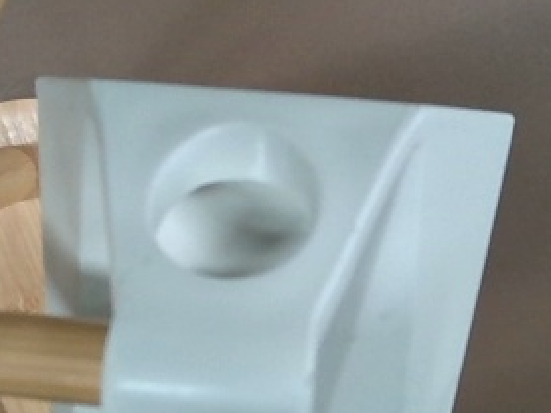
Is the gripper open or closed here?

I can't tell, because no pair of gripper fingers is clearly visible.

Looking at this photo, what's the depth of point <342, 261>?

The camera is separated from point <342, 261> by 4.2 inches.

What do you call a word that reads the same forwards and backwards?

A palindrome

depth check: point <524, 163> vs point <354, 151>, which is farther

Of point <524, 163> and point <354, 151>, the one farther from the camera is point <524, 163>.

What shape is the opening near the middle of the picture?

It is round, looking slightly oval from this angle.

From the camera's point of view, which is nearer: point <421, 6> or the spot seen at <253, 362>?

Of point <421, 6> and the spot seen at <253, 362>, the camera is closer to the spot seen at <253, 362>.

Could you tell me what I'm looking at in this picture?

A blurry close-up shows a pale, plastic-looking piece with a rounded hole and sloping ridges, with light wooden parts at the left and a plain brownish background.

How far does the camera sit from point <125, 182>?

Point <125, 182> appears at a camera distance of 4.2 inches.

